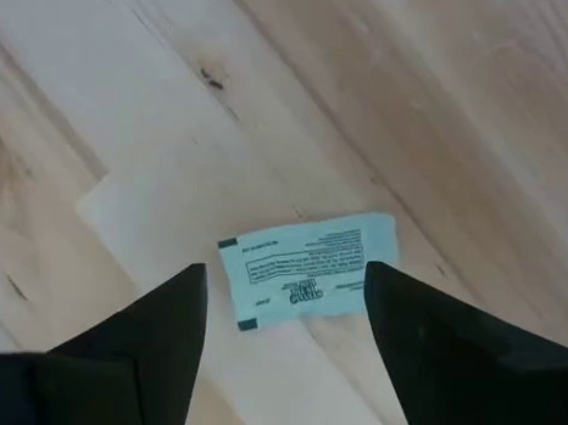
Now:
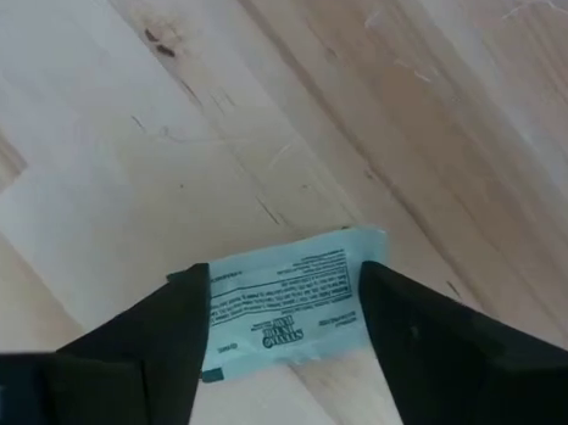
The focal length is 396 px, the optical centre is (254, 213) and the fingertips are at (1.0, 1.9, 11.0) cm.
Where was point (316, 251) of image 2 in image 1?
[338, 229]
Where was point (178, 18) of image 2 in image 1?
[224, 58]
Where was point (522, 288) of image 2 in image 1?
[497, 271]
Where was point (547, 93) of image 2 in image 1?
[515, 117]
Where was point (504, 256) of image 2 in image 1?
[482, 245]
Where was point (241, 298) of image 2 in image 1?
[276, 263]
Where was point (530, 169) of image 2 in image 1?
[503, 177]
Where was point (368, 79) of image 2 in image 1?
[372, 106]
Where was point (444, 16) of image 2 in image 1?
[433, 58]
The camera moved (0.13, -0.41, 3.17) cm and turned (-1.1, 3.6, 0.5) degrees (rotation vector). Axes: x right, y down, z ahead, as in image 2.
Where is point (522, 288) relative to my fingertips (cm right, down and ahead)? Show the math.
Same point in image 1: (497, 271)
Lens distortion: small
Without the rotation = (497, 271) rotated by (1.1, -3.6, -0.5) degrees = (464, 259)
Parallax in x = 464 - 522 = -58 px
Pixels from centre = 464 - 254 = 210 px
Depth = (focal length · move right - pixels from centre · move ahead) / parallax = (396 · 0.13 - 210 · 3.17) / (-58) = (51.48 - 665.7) / (-58) = -614.22 / (-58) = 10.6 cm
Right of the camera = (x - centre x) · depth / focal length = (522 - 254) · 10.6 / 396 = 7.2 cm
Down from the camera = (y - centre y) · depth / focal length = (288 - 213) · 10.6 / 396 = 2.0 cm
Offset = (right, down, depth) - fingertips = (7.2, 2.0, 10.6) - (1.0, 1.9, 11.0) = (6.2, 0.1, -0.4) cm
If I closed now, would that point be between the fingertips? no
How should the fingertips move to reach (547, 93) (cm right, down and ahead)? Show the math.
Same point in image 1: (515, 117)
Lens distortion: small
Without the rotation = (515, 117) rotated by (1.1, -3.6, -0.5) degrees = (481, 111)
Parallax in x = 481 - 547 = -66 px
Pixels from centre = 481 - 254 = 227 px
Depth = (focal length · move right - pixels from centre · move ahead) / parallax = (396 · 0.13 - 227 · 3.17) / (-66) = (51.48 - 719.59) / (-66) = -668.11 / (-66) = 10.1 cm
Right of the camera = (x - centre x) · depth / focal length = (547 - 254) · 10.1 / 396 = 7.5 cm
Down from the camera = (y - centre y) · depth / focal length = (93 - 213) · 10.1 / 396 = -3.1 cm
Offset = (right, down, depth) - fingertips = (7.5, -3.1, 10.1) - (1.0, 1.9, 11.0) = (6.5, -5.0, -0.9) cm
If I closed now, would that point be between the fingertips? no
